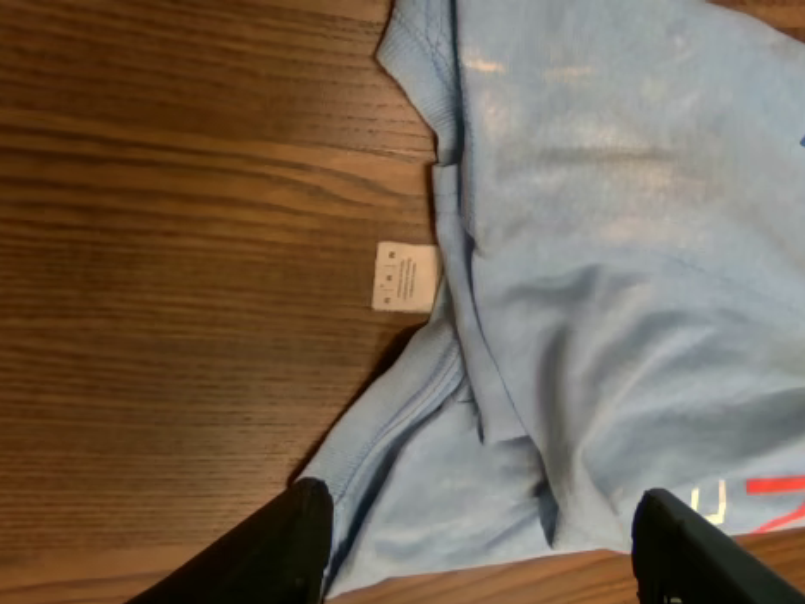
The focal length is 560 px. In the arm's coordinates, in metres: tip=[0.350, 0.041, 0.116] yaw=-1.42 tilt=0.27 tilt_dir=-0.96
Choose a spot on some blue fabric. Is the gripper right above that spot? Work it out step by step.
Blue fabric: pixel (731, 327)
Going straight down, the gripper lands at: (406, 293)
Error right in the image ≈ 0.143 m
Error up in the image ≈ -0.025 m
Image right, in the arm's axes = (cos(yaw), sin(yaw)) = (cos(-1.42), sin(-1.42)) = (0.150, -0.989)
Image up, in the arm's axes = (-sin(yaw), cos(yaw)) = (0.989, 0.150)
Move = error right · image right + error up · image up = 0.143 · (0.150, -0.989) + (-0.025) · (0.989, 0.150) = (-0.003, -0.145) m
Goal = tip + move = (0.350, 0.041) + (-0.003, -0.145) = (0.347, -0.104) m
Length of the move = √((-0.003)² + (-0.145)²) = 0.145 m
Lined up (within 0.02 m)? 0.145 ≥ 0.02, so no
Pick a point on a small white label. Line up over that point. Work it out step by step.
Small white label: pixel (406, 264)
Going straight down, the gripper lands at: (406, 293)
Error right in the image ≈ 0.000 m
Error up in the image ≈ 0.011 m
Image right, in the arm's axes = (cos(yaw), sin(yaw)) = (cos(-1.42), sin(-1.42)) = (0.150, -0.989)
Image up, in the arm's axes = (-sin(yaw), cos(yaw)) = (0.989, 0.150)
Move = error right · image right + error up · image up = 0.000 · (0.150, -0.989) + 0.011 · (0.989, 0.150) = (0.011, 0.002) m
Goal = tip + move = (0.350, 0.041) + (0.011, 0.002) = (0.361, 0.043) m
Length of the move = √(0.011² + 0.002²) = 0.011 m
Lined up already (within 0.02 m)? 0.011 < 0.02, so yes
